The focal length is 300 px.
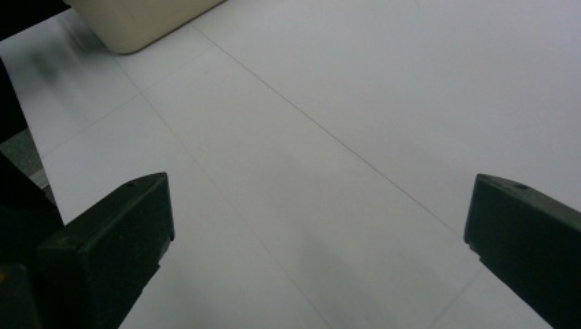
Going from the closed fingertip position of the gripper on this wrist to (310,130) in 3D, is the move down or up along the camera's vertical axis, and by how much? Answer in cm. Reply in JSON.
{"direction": "up", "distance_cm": 3.3}

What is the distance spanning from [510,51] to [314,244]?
229mm

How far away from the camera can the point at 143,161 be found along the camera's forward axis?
249mm

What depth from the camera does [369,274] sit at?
0.174 meters

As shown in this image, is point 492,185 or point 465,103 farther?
point 465,103

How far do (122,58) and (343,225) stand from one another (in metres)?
0.305

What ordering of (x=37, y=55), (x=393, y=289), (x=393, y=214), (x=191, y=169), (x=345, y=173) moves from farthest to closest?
(x=37, y=55) > (x=191, y=169) > (x=345, y=173) > (x=393, y=214) > (x=393, y=289)

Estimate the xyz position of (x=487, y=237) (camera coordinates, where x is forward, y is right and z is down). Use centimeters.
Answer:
(8.3, 5.6, 2.1)

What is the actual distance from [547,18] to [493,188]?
280 mm

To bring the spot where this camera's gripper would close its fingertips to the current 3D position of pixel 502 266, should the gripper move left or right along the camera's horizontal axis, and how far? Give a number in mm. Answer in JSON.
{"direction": "right", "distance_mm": 48}

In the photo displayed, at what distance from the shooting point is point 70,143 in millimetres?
275

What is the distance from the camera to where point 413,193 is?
0.196 meters

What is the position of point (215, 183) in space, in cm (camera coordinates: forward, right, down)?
(22.6, -5.6, 1.4)

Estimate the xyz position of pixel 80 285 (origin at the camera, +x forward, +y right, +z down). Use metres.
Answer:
(0.056, -0.039, 0.023)

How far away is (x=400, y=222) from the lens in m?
0.187

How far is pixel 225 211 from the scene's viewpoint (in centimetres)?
21.2

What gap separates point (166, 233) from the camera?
0.282 feet

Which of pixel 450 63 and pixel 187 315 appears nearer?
pixel 187 315

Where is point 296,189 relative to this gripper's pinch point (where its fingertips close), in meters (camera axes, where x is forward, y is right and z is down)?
(0.099, -0.004, 0.012)

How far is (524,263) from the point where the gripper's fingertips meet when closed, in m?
0.065

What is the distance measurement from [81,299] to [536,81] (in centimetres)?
29.8

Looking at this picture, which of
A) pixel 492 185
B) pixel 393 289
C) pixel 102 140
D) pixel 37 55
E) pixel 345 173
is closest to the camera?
pixel 492 185

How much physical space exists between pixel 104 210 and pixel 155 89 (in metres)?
0.257

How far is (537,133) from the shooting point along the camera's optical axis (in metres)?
0.204

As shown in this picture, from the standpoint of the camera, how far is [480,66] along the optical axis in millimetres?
243

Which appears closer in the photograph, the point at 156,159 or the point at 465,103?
the point at 465,103

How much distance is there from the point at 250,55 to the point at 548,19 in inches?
10.54
